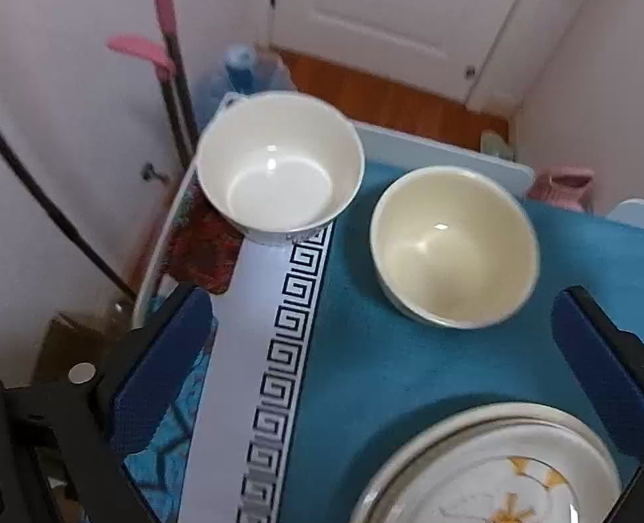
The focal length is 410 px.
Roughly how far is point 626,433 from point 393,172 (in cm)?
29.0

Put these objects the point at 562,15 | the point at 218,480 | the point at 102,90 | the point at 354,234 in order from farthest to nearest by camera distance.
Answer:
1. the point at 562,15
2. the point at 102,90
3. the point at 354,234
4. the point at 218,480

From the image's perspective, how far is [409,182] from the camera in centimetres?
26.7

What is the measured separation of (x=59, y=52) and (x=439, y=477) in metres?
0.767

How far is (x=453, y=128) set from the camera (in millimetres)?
1350

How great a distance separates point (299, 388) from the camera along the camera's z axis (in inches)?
10.96

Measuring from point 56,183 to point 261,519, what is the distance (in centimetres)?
71.1

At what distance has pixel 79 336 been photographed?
82.5cm

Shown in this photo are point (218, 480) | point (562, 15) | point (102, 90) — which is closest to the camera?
point (218, 480)

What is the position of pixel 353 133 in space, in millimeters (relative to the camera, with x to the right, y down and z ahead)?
(22, -90, 277)

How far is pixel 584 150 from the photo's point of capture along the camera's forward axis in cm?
84.9

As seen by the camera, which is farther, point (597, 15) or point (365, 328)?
point (597, 15)

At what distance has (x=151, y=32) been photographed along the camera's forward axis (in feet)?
2.484

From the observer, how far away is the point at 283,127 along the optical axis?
296 millimetres

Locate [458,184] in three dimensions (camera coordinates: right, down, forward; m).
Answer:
(0.096, -0.053, 0.272)

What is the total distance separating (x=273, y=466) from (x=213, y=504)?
0.053 meters

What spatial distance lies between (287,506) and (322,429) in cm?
6.3

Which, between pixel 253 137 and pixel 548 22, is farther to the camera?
pixel 548 22

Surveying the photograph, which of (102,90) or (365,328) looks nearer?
(365,328)

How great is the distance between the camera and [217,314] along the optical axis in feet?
0.953

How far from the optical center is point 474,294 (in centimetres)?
29.2

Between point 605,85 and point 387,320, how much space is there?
3.073ft

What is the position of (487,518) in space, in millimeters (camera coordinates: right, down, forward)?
(106, 192, 234)
